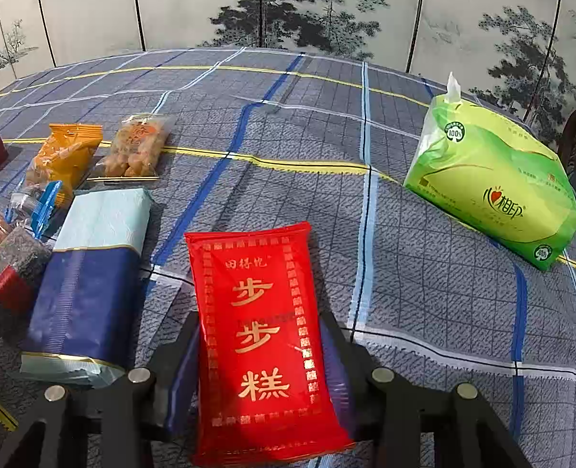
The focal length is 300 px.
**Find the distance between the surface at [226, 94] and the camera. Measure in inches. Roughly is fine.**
11 in.

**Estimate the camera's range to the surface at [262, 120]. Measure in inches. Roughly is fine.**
9 in.

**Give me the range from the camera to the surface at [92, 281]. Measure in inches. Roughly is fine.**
4 in.

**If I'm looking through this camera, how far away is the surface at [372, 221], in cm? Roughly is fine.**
17 cm.

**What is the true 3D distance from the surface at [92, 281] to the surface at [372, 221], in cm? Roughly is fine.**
15 cm.

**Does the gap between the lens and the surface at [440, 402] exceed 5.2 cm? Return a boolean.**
True

